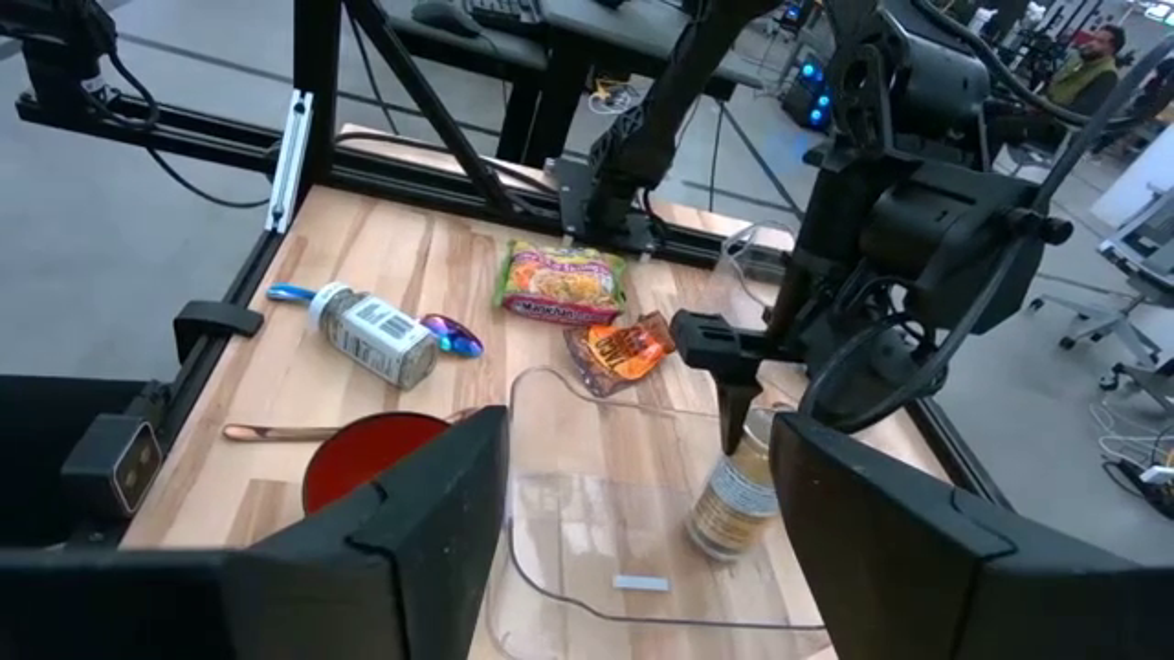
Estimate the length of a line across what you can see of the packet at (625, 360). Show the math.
True span ≈ 6.2 cm
Endpoints: (615, 326), (632, 382)
Span in pixels = √((632 - 615)² + (382 - 326)²) = 59 px
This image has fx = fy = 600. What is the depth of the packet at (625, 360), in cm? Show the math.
Distance = focal length × true span / span in pixels = 600 × 6.2 / 59 = 63.1 cm
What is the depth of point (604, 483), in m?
0.501
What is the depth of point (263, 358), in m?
0.485
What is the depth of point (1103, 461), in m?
2.495
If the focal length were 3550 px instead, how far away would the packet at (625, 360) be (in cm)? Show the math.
Distance = focal length × true span / span in pixels = 3550 × 6.2 / 59 = 373.1 cm
